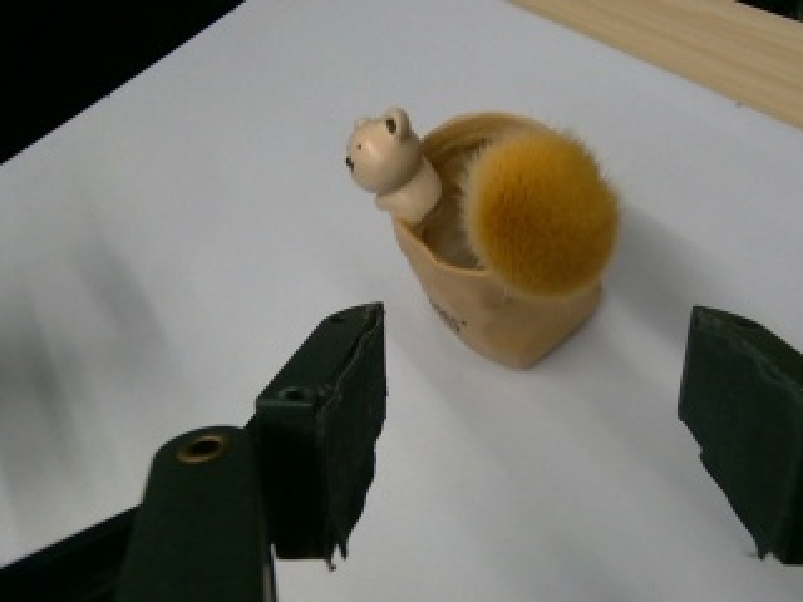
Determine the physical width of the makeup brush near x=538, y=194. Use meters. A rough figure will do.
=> 0.03 meters
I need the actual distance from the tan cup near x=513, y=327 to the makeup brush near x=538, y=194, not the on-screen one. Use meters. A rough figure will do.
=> 0.12 meters
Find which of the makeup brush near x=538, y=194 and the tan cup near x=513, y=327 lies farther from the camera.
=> the tan cup
